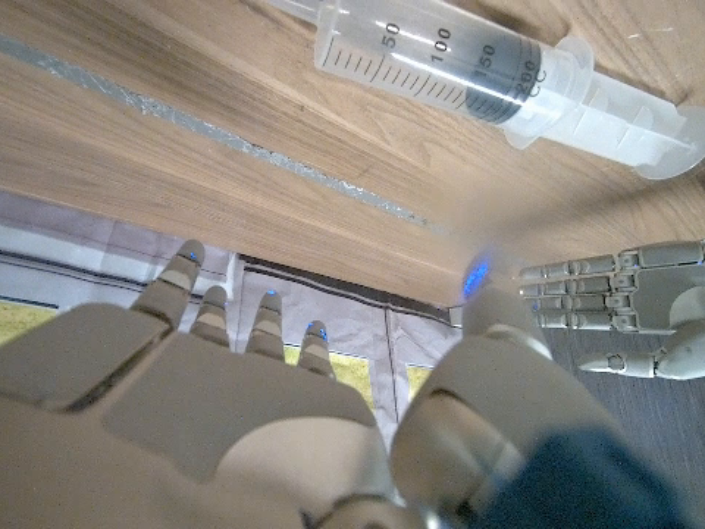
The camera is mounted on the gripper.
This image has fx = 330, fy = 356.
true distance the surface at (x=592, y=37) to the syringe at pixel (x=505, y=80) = 8.0 centimetres
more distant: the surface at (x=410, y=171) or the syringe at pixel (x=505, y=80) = the surface at (x=410, y=171)
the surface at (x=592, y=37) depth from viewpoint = 23.6 centimetres
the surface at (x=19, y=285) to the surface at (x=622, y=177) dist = 68.7 centimetres
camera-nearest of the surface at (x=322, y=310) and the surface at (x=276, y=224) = the surface at (x=276, y=224)
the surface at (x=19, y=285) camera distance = 35.5 centimetres
